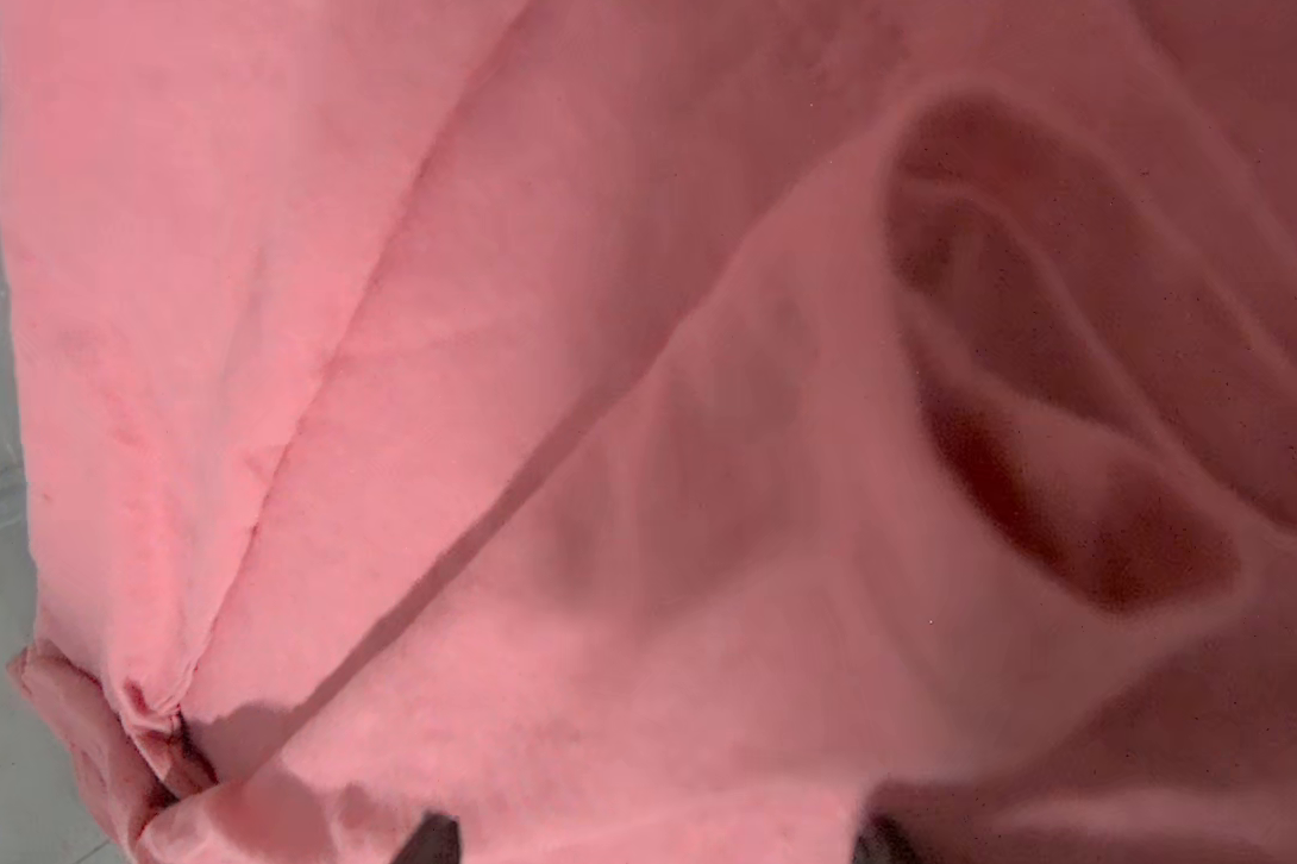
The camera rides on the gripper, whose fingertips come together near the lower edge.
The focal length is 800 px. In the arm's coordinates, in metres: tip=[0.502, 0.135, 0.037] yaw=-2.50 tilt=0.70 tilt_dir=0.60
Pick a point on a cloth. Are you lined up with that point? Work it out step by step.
Cloth: pixel (695, 374)
Spot straight below the gripper: (701, 792)
Error right in the image: about -0.004 m
Error up in the image: about 0.053 m
Image right, in the arm's axes = (cos(yaw), sin(yaw)) = (cos(-2.50), sin(-2.50)) = (-0.801, -0.598)
Image up, in the arm's axes = (-sin(yaw), cos(yaw)) = (0.598, -0.801)
Move = error right * image right + error up * image up = -0.004 * (-0.801, -0.598) + 0.053 * (0.598, -0.801) = (0.035, -0.040) m
New position = tip + move = (0.502, 0.135) + (0.035, -0.040) = (0.537, 0.095) m
Distance to move = sqrt(0.035^2 + (-0.040)^2) = 0.053 m
Lined up (within 0.02 m)? 0.053 >= 0.02, so no
